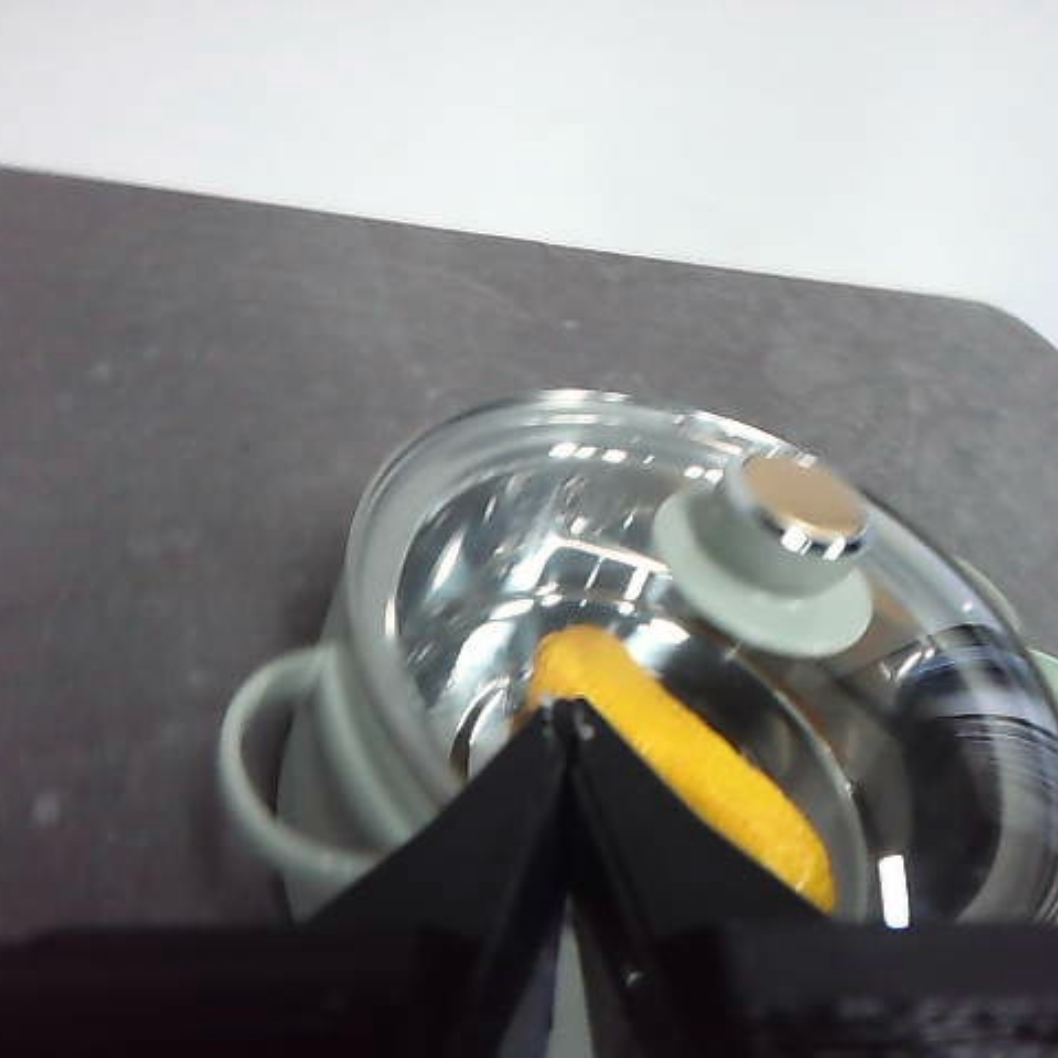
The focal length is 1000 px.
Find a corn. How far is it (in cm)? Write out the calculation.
Pixel: (682, 757)
Endpoints: (539, 650), (822, 844)
Size in the image = sqrt((822 - 539)**2 + (844 - 650)**2) = 343 px
Real size ~ 12.0 cm
Depth = focal length * real size / size in the image = 1000 * 12.0 / 343 = 35.0 cm
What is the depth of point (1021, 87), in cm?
88.1
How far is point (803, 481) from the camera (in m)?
0.293
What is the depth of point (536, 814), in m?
0.099
